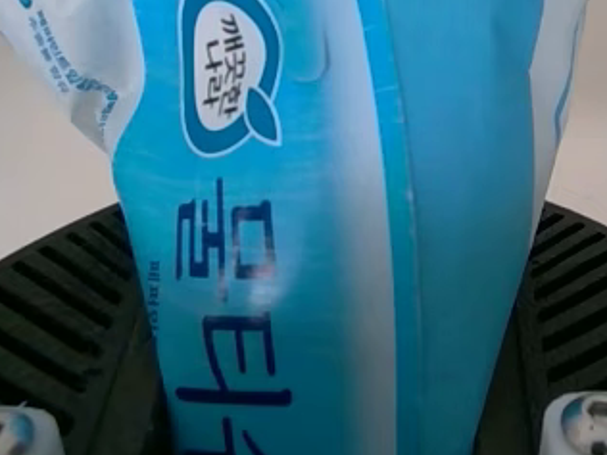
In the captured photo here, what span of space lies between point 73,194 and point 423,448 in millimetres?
231

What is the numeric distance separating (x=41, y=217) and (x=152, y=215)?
0.731 ft

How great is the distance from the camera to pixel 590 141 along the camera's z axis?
27.4 centimetres

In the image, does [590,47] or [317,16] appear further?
[590,47]

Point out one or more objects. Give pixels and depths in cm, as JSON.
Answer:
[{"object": "wet wipes pack", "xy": [279, 133], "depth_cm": 8.1}]

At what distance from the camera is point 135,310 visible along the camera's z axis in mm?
98

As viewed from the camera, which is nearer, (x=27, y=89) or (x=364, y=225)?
(x=364, y=225)

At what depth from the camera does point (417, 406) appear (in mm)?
87

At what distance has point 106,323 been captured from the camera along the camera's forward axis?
9.7 centimetres

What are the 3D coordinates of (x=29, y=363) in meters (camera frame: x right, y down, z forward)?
(-0.030, 0.015, 0.089)

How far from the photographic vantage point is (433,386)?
3.39 inches

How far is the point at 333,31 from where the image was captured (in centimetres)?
7.8

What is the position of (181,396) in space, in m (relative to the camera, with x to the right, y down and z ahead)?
(-0.013, 0.019, 0.089)

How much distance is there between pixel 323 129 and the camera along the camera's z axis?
0.080 m

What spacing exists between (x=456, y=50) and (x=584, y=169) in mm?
215

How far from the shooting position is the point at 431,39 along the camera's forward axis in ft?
0.260

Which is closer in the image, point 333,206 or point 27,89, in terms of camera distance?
point 333,206

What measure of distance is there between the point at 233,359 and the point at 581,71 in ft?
0.757
